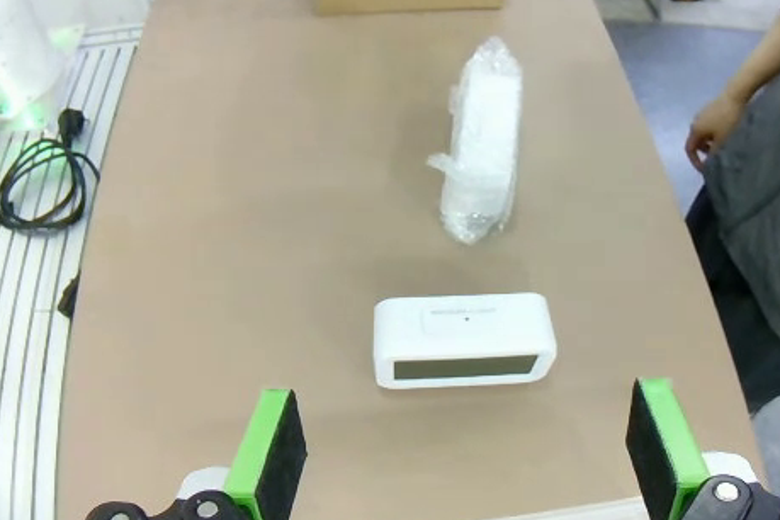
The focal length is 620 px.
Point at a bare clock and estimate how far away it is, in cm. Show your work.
Location: (466, 342)
Edges: (374, 344), (554, 337)
Size in pixels = sqrt((554 - 374)**2 + (344 - 337)**2) = 180 px
Actual size ~ 13.1 cm
Distance from the camera = focal length * actual size / size in pixels = 620 * 13.1 / 180 = 45.1 cm
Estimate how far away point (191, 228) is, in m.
0.55
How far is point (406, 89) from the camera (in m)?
0.67
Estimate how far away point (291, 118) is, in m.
0.64
